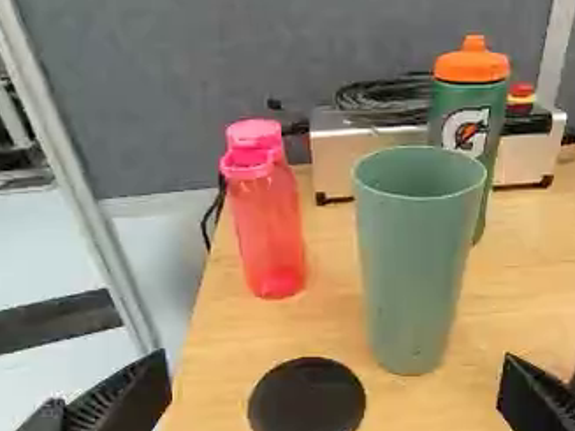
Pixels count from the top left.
1. What depth does the camera see the cup at? (Unit: inches) Round it. Number only.
10
2. length the pink bottle please
(Unit: inches) Round it. Number only.
7
3. From this vantage point, how far off is the pink bottle? (Unit: inches) Round it. Number only.
15
